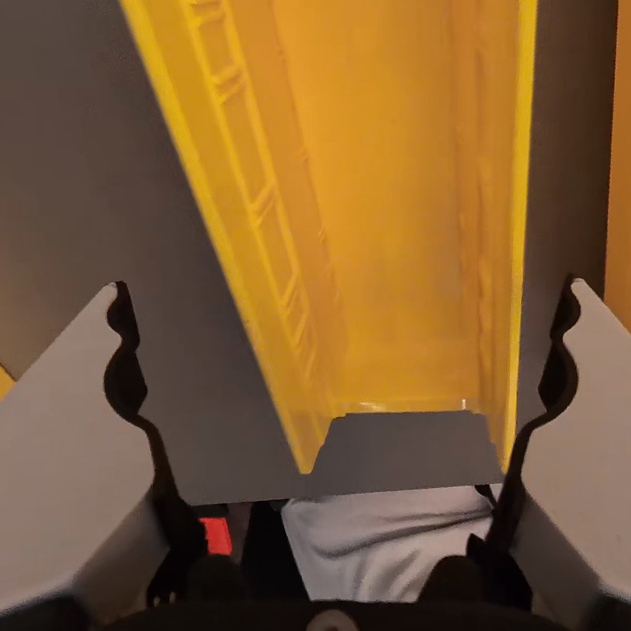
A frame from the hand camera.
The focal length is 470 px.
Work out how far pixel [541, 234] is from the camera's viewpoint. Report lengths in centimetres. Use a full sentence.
The range from the camera to pixel [541, 234] is 28.1 cm.

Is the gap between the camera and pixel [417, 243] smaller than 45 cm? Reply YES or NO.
YES

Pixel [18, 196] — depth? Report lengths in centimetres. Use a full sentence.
In this image, the depth of pixel [18, 196] is roughly 33.0 cm.

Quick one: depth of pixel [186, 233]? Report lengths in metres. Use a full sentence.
Pixel [186, 233] has a depth from the camera of 0.326 m.

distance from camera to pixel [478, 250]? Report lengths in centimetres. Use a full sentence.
Measured from the camera, pixel [478, 250] is 21.0 cm away.

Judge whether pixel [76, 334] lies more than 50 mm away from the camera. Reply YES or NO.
YES

